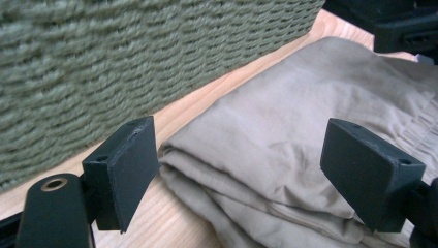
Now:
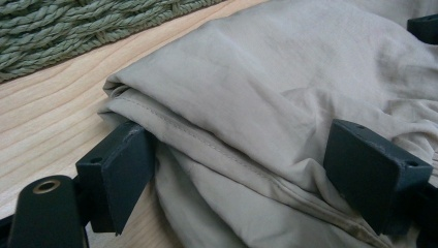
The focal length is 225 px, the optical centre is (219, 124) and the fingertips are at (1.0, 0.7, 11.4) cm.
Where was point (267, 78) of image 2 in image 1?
[258, 136]
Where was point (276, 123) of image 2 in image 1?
[266, 165]
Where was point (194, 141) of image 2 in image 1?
[218, 181]
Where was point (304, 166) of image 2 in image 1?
[283, 191]
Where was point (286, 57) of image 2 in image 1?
[270, 120]
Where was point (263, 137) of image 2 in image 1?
[259, 172]
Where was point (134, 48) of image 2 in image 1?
[169, 115]
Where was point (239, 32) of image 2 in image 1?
[238, 106]
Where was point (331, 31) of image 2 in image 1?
[297, 101]
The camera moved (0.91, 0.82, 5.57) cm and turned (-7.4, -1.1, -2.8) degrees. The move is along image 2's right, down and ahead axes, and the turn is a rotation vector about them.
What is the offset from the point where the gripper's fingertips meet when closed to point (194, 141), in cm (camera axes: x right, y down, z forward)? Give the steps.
Same point in image 1: (218, 181)
Lens distortion: small
Corrected for the turn = (218, 181) rotated by (7.4, 1.1, 2.8) degrees = (220, 151)
Disparity in x = 220 - 194 = 26 px
Pixels from centre = 220 - 219 = 1 px
Depth = (focal length * move right - pixels from centre * move ahead) / disparity = (225 * 0.91 - 1 * 5.57) / 26 = (204.75 - 5.57) / 26 = 199.18 / 26 = 7.7 cm
Right of the camera = (x - centre x) * depth / focal length = (194 - 219) * 7.7 / 225 = -0.9 cm
Down from the camera = (y - centre y) * depth / focal length = (141 - 124) * 7.7 / 225 = 0.6 cm
Offset = (right, down, depth) - fingertips = (-0.9, 0.6, 7.7) - (1.0, 0.7, 11.4) = (-1.9, -0.1, -3.7) cm
Between the fingers? maybe
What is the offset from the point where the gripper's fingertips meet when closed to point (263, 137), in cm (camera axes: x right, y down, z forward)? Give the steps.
Same point in image 1: (259, 172)
Lens distortion: small
Corrected for the turn = (259, 172) rotated by (7.4, 1.1, 2.8) degrees = (261, 144)
Disparity in y = 144 - 137 = 7 px, too small to triangulate
Estimated depth: about 9.0 cm
Right of the camera = (x - centre x) * depth / focal length = (263 - 219) * 9.0 / 225 = 1.8 cm
Down from the camera = (y - centre y) * depth / focal length = (137 - 124) * 9.0 / 225 = 0.5 cm
Offset = (right, down, depth) - fingertips = (1.8, 0.5, 9.0) - (1.0, 0.7, 11.4) = (0.8, -0.2, -2.4) cm
Between the fingers? yes
